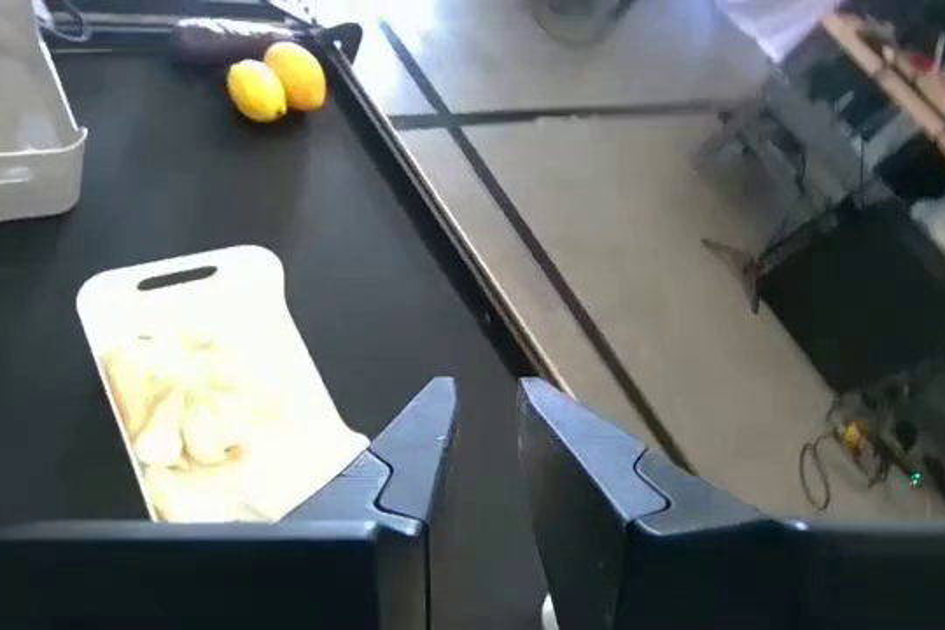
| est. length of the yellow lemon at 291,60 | 8 centimeters |
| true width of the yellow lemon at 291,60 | 5 centimeters |
